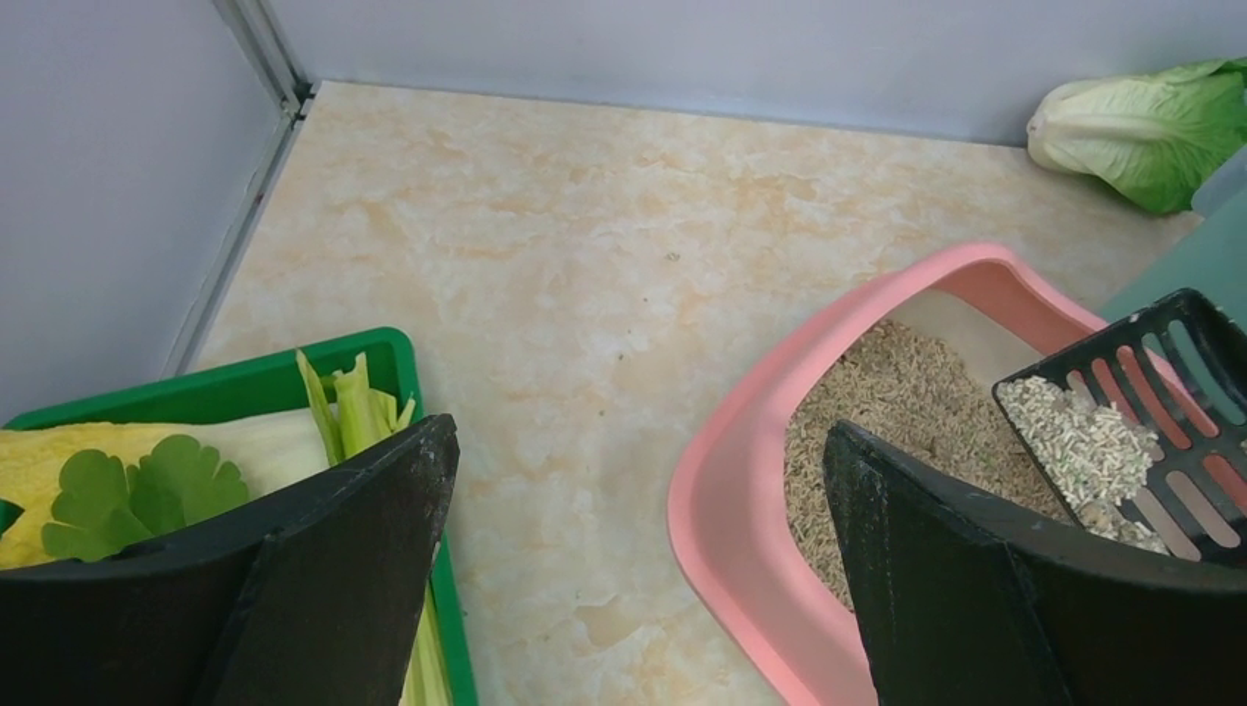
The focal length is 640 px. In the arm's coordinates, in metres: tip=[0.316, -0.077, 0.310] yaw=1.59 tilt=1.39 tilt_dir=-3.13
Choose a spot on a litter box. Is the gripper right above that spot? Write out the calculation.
Litter box: at (968, 297)
Where the gripper would land: (607, 612)
Offset right in the picture ≈ 0.231 m
Offset up in the picture ≈ 0.185 m
Picture right, in the arm's axes = (cos(yaw), sin(yaw)) = (cos(1.59), sin(1.59)) = (-0.019, 1.000)
Picture up, in the arm's axes = (-sin(yaw), cos(yaw)) = (-1.000, -0.019)
Move = offset right * picture right + offset up * picture up = 0.231 * (-0.019, 1.000) + 0.185 * (-1.000, -0.019) = (-0.189, 0.227) m
Target = tip + move = (0.316, -0.077) + (-0.189, 0.227) = (0.127, 0.150) m
Distance to move = sqrt((-0.189)^2 + 0.227^2) = 0.295 m
Lined up (within 0.02 m)? 0.295 >= 0.02, so no
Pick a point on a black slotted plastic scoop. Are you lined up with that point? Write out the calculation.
Black slotted plastic scoop: at (1180, 339)
Where the gripper would land: (607, 612)
Offset right in the picture ≈ 0.249 m
Offset up in the picture ≈ 0.090 m
Picture right, in the arm's axes = (cos(yaw), sin(yaw)) = (cos(1.59), sin(1.59)) = (-0.019, 1.000)
Picture up, in the arm's axes = (-sin(yaw), cos(yaw)) = (-1.000, -0.019)
Move = offset right * picture right + offset up * picture up = 0.249 * (-0.019, 1.000) + 0.090 * (-1.000, -0.019) = (-0.095, 0.247) m
Target = tip + move = (0.316, -0.077) + (-0.095, 0.247) = (0.221, 0.170) m
Distance to move = sqrt((-0.095)^2 + 0.247^2) = 0.265 m
Lined up (within 0.02 m)? 0.265 >= 0.02, so no
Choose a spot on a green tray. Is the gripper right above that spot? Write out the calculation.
Green tray: at (249, 389)
Where the gripper would land: (607, 612)
Offset right in the picture ≈ -0.237 m
Offset up in the picture ≈ 0.124 m
Picture right, in the arm's axes = (cos(yaw), sin(yaw)) = (cos(1.59), sin(1.59)) = (-0.019, 1.000)
Picture up, in the arm's axes = (-sin(yaw), cos(yaw)) = (-1.000, -0.019)
Move = offset right * picture right + offset up * picture up = -0.237 * (-0.019, 1.000) + 0.124 * (-1.000, -0.019) = (-0.119, -0.239) m
Target = tip + move = (0.316, -0.077) + (-0.119, -0.239) = (0.197, -0.316) m
Distance to move = sqrt((-0.119)^2 + (-0.239)^2) = 0.267 m
Lined up (within 0.02 m)? 0.267 >= 0.02, so no
